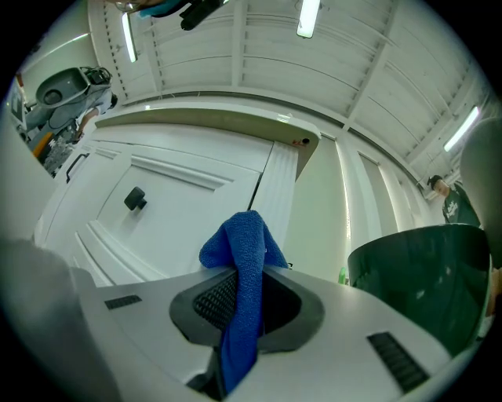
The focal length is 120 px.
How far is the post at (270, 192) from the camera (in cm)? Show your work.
True size ≈ 5.0 cm
Edges: (257, 190), (292, 197)
Size in pixels = √((292 - 257)² + (197 - 190)²) = 36 px
Distance from the camera = focal length · true size / size in pixels = 120 · 5.0 / 36 = 16.7 cm
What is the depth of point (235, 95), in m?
1.66
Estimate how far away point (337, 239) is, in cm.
83.8
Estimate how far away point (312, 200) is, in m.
0.97
